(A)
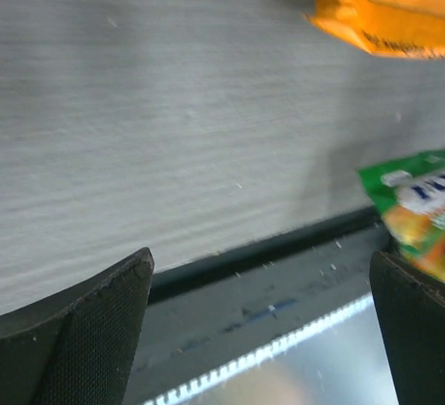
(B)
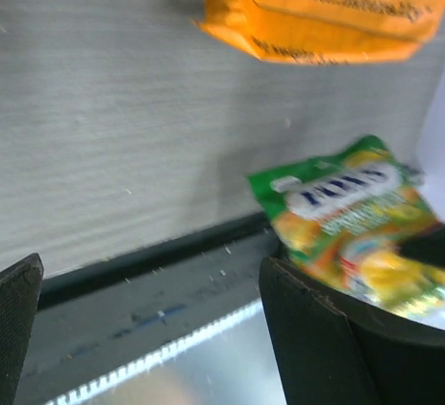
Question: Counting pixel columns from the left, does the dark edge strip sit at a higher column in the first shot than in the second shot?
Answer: Yes

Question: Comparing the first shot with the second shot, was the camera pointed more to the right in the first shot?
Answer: No

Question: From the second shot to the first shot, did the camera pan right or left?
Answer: Left

